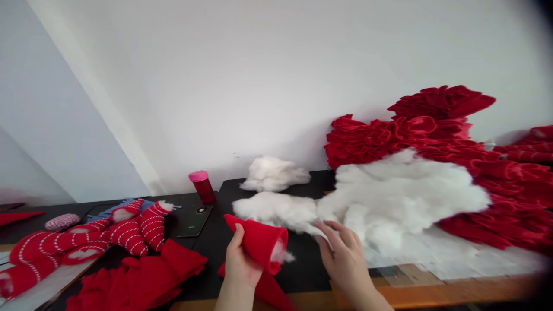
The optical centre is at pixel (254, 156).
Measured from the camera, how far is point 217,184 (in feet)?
2.65

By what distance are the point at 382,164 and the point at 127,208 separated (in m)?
0.91

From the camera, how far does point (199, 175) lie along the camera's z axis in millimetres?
551

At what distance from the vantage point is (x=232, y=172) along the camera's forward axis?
80.6cm

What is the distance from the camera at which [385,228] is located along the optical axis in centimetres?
33.2

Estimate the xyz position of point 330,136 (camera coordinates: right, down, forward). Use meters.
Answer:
(0.377, -0.128, 0.673)

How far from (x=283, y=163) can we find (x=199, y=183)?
0.38 meters

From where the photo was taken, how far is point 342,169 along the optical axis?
494 mm

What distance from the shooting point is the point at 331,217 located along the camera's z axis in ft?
1.25

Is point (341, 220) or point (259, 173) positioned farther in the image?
point (259, 173)

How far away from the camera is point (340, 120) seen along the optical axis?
0.63 meters

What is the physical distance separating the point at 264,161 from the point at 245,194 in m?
0.24

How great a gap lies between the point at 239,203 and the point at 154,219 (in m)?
0.29

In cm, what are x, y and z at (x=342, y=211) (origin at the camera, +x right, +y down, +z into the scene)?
(24.9, 20.7, 38.3)

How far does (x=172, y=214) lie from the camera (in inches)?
22.41

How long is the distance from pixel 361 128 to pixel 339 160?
0.665ft

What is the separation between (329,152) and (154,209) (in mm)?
792

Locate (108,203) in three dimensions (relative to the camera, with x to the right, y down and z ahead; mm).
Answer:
(-739, 317, 692)

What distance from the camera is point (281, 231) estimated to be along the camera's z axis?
252mm
